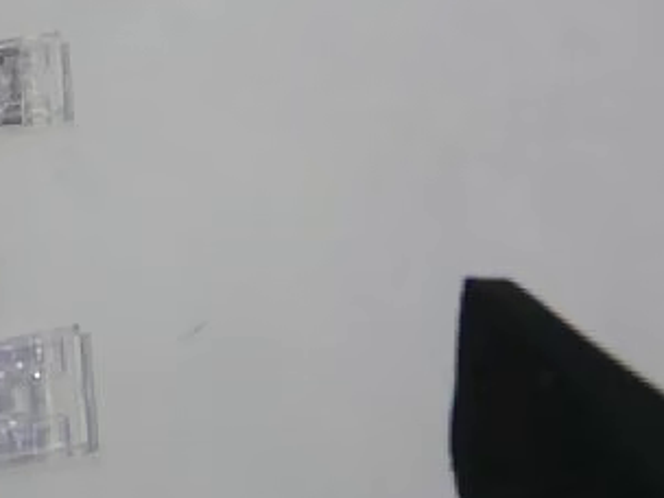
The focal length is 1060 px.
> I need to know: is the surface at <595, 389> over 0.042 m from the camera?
yes
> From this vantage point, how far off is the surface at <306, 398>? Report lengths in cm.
30.8 cm
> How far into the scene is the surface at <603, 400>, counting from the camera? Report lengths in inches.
3.7 in
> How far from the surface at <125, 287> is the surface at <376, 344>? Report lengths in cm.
7.6 cm
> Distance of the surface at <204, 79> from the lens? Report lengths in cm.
35.8 cm
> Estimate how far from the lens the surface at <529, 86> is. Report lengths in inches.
14.9 in
